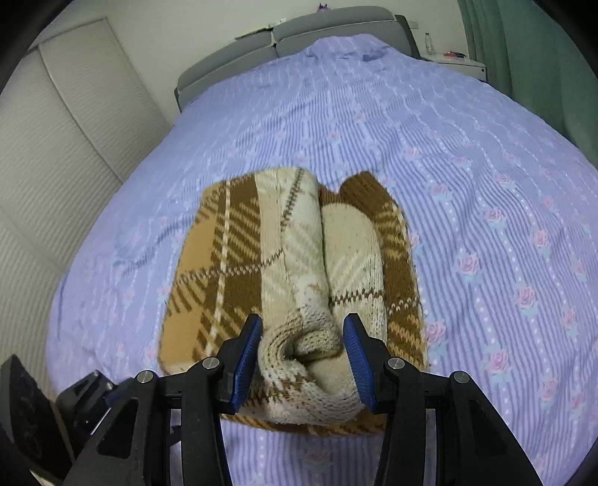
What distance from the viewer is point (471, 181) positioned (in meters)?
0.195

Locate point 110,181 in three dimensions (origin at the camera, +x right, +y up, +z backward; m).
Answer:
(-1.453, 0.575, -1.221)

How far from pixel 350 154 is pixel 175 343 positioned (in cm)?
28.8

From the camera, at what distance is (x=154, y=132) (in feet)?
5.263

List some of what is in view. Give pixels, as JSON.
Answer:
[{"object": "bedside table", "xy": [460, 60]}]

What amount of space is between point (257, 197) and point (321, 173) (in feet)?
0.407

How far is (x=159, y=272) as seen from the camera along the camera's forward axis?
0.288 metres

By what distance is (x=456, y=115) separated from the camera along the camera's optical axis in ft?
0.908

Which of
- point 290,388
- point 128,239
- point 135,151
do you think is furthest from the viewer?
point 135,151

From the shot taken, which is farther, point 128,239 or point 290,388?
point 128,239

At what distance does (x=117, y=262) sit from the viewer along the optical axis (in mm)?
354

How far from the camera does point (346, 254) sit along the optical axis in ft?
0.467

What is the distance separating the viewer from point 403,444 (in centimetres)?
3.9

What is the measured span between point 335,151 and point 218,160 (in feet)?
0.824

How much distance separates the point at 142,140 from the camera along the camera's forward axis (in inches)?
58.32

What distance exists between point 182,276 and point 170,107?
7.784ft

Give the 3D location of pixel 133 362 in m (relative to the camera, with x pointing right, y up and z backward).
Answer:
(-0.225, -0.140, -0.222)

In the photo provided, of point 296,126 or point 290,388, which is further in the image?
point 296,126
